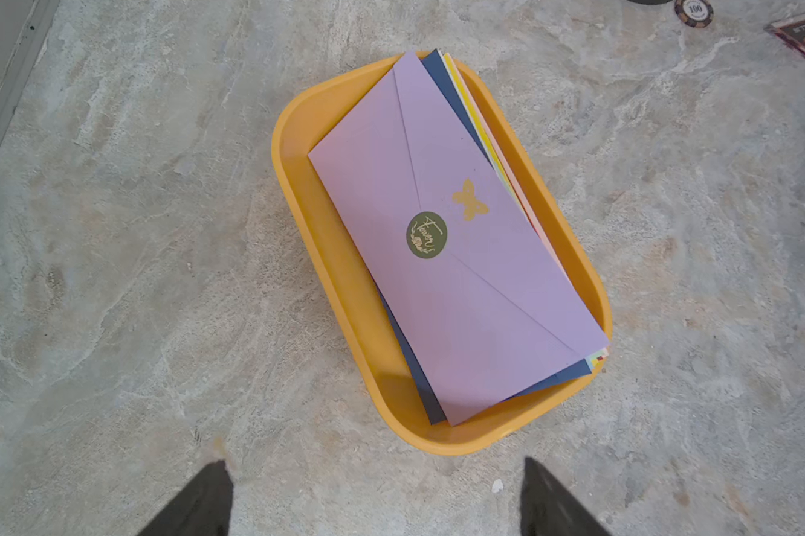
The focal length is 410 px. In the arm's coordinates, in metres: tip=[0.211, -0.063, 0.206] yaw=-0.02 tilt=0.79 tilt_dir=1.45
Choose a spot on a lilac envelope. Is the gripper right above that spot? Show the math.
Lilac envelope: pixel (495, 321)
Spot straight below the gripper: (349, 414)
Offset right in the image ≈ 0.087 m
Offset up in the image ≈ 0.054 m
Image right, in the arm's axes = (cos(yaw), sin(yaw)) = (cos(-0.02), sin(-0.02)) = (1.000, -0.020)
Image up, in the arm's axes = (-sin(yaw), cos(yaw)) = (0.020, 1.000)
Move = offset right · image right + offset up · image up = 0.087 · (1.000, -0.020) + 0.054 · (0.020, 1.000) = (0.088, 0.052) m
Target = tip + move = (0.211, -0.063) + (0.088, 0.052) = (0.299, -0.011) m
Length of the move = √(0.088² + 0.052²) = 0.102 m
Lined up (within 0.02 m)? 0.102 ≥ 0.02, so no
